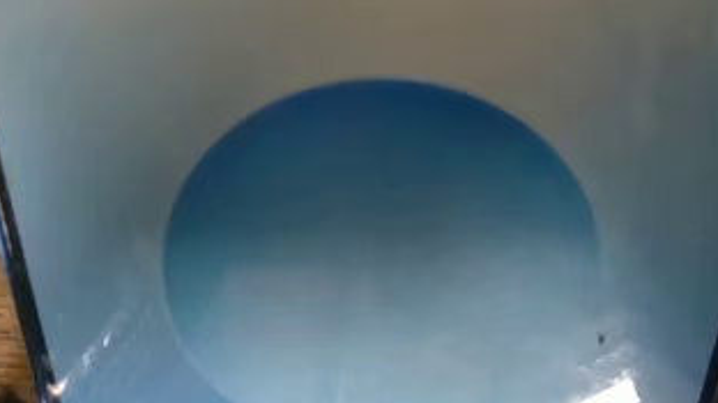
The z-distance from the camera to point [500, 187] is 0.075 m.
Measured from the camera, point [470, 19] is 0.067 m away.
The depth at point [127, 242] is 0.079 m.
Relative to the camera, point [127, 362] sits at a depth of 0.086 m.
The estimated depth of point [548, 314] from the camera is 0.082 m.
The z-distance from the camera to point [222, 254] is 0.079 m.
From the lens, point [323, 187] is about 0.075 m away.
